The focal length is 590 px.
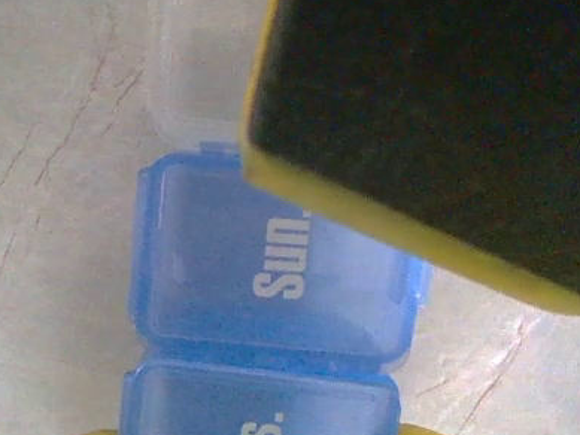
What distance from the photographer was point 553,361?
0.111 m

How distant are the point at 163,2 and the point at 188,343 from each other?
0.177 ft

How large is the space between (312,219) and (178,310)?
0.073ft

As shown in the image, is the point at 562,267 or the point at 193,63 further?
the point at 193,63

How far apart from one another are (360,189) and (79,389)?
0.084m

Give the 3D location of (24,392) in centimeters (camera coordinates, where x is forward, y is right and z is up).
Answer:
(10.0, -4.8, -3.1)

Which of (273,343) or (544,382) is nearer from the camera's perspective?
(273,343)

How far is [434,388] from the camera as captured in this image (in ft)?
0.357

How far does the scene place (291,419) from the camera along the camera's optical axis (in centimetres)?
8.2

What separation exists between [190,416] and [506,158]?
62 millimetres

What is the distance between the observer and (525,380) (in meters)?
0.111

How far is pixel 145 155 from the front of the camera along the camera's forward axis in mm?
97

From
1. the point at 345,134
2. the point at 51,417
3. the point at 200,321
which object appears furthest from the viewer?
the point at 51,417

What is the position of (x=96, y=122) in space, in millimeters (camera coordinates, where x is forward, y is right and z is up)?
(95, -32, 16)

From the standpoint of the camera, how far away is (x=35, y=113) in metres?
0.094

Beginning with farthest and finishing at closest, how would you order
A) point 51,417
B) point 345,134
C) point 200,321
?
1. point 51,417
2. point 200,321
3. point 345,134

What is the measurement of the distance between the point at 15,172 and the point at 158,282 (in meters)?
0.036

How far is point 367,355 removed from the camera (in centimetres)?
8.3

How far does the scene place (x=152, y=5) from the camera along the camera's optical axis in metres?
0.094

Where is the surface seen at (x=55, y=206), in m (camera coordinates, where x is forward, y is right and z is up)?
(0.096, -0.040, 0.002)

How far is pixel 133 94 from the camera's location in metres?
0.095

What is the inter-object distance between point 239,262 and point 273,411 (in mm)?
22
